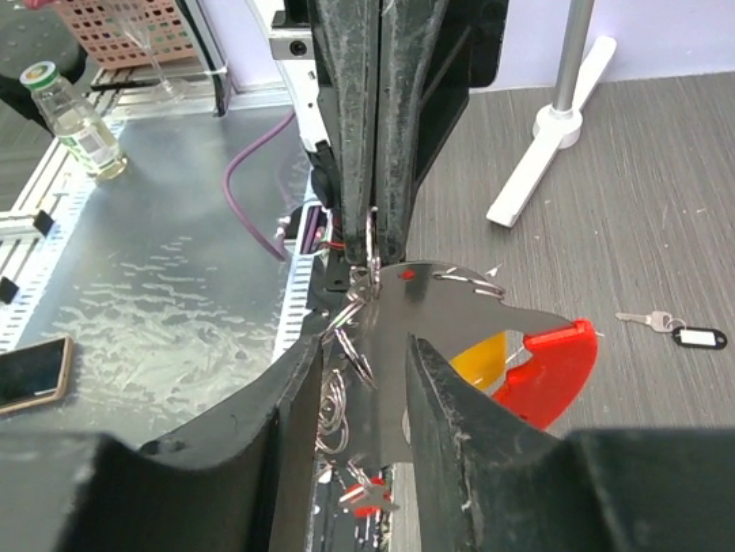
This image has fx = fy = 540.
<question>Work out how much farther the spot at (220, 280) lies from the camera than the black-tagged key at (689, 336) does. No need to be exact. Use a full sentence.</question>
<answer>Compared with the black-tagged key at (689, 336), the spot at (220, 280) is farther from the lens by 141 mm.</answer>
<question>Work out how much farther the spot at (208, 14) lies from the camera than the spot at (694, 257) does. No need to be exact. Use a full sentence.</question>
<answer>Compared with the spot at (694, 257), the spot at (208, 14) is farther from the lens by 216 mm.</answer>
<question>Work out how much farther the spot at (243, 295) lies from the camera than the spot at (318, 382) does. No need to be exact. Use a full sentence.</question>
<answer>Compared with the spot at (318, 382), the spot at (243, 295) is farther from the lens by 503 mm.</answer>
